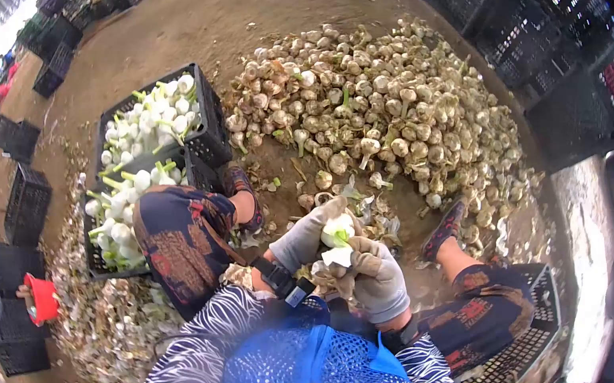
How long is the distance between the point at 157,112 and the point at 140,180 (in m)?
0.207

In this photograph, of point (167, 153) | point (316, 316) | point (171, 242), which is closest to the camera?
point (171, 242)

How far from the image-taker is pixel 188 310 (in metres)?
0.329

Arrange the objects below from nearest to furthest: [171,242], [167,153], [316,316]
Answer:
[171,242] < [316,316] < [167,153]

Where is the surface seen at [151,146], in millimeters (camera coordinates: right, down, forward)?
(-473, -144, 632)

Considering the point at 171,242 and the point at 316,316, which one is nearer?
the point at 171,242

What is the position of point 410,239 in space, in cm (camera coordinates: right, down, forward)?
(32.5, 14.6, 70.4)

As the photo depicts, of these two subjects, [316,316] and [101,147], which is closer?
[316,316]

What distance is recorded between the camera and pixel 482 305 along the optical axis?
0.304 meters

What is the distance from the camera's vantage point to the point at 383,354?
258 mm

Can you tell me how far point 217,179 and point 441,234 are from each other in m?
0.729

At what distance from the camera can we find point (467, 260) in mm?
527

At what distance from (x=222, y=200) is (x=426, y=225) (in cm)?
60.0

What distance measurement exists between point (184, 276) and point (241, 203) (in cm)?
32.6

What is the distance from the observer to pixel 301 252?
1.180 ft

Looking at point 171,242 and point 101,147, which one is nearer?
point 171,242

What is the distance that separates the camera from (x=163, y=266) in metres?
0.306

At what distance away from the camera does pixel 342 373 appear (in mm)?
226

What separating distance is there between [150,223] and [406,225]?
699mm

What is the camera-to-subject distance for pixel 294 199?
77.7 cm

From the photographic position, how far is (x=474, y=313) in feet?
0.984

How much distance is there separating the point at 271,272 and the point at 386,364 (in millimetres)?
214

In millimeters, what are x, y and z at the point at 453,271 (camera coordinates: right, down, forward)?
(372, 196, 513)
